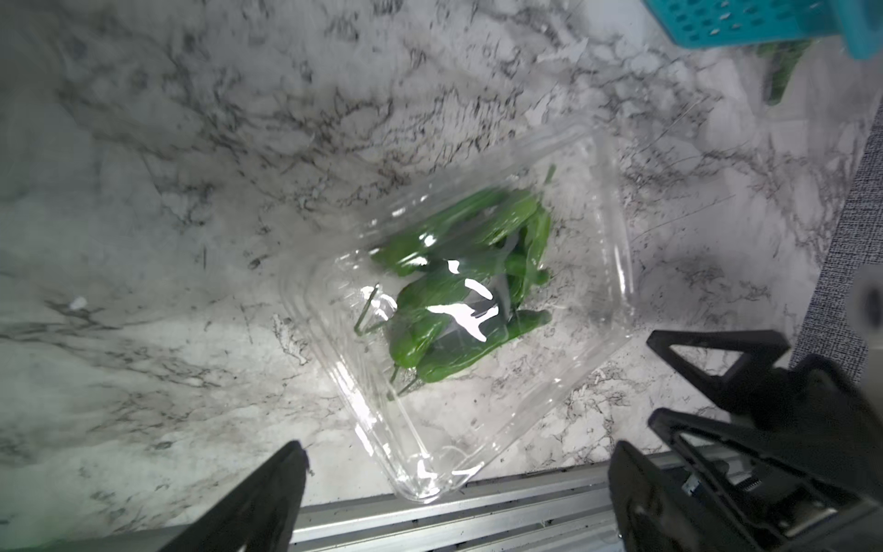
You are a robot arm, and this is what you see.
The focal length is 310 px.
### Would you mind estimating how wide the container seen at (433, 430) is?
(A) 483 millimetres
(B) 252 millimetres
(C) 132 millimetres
(B) 252 millimetres

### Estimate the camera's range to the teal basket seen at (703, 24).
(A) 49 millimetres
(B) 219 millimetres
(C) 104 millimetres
(B) 219 millimetres

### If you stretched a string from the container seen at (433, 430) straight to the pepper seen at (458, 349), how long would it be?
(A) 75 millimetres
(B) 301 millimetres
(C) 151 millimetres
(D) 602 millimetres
(A) 75 millimetres

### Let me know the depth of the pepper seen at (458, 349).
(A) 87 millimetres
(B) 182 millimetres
(B) 182 millimetres

